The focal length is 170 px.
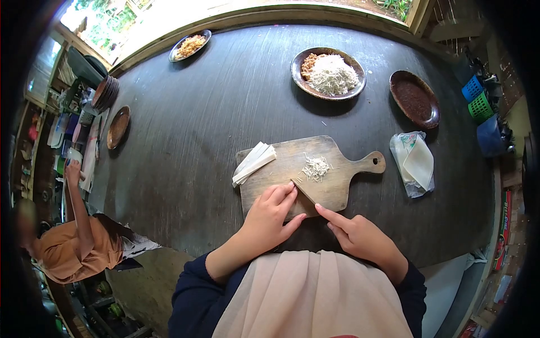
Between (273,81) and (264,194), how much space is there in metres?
0.294

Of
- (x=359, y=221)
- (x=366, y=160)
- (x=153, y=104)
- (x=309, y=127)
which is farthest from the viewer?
(x=153, y=104)

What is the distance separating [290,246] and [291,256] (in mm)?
70

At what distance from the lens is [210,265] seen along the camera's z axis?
282 mm

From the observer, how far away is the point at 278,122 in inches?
15.07

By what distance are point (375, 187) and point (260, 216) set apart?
0.254m

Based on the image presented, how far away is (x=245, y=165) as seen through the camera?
0.357 meters

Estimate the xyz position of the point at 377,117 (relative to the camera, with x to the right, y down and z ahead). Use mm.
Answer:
(258, -141, 350)

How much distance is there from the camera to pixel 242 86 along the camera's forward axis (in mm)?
410

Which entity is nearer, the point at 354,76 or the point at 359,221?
the point at 359,221

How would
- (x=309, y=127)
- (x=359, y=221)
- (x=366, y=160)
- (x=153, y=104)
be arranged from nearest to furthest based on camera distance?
(x=359, y=221)
(x=366, y=160)
(x=309, y=127)
(x=153, y=104)

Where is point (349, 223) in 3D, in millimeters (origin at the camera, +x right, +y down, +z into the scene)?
(128, 79, 260)

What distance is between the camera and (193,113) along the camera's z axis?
0.420 m

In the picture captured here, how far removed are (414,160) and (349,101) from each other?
0.213 m

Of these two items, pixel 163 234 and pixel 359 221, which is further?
pixel 163 234

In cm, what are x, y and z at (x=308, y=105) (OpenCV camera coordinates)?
(8.5, -16.3, 37.6)

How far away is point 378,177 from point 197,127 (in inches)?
17.98

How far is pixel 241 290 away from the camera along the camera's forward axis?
0.207m

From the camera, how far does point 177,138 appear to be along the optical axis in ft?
1.360

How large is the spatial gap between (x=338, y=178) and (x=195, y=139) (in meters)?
0.352

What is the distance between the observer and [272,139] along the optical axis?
1.237 ft

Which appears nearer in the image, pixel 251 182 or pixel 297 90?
pixel 251 182

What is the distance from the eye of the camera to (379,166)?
0.319 m
